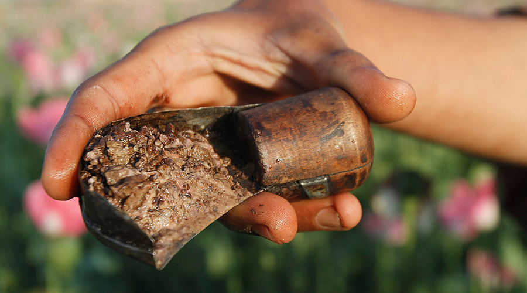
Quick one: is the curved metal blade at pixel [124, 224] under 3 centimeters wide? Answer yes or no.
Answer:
no
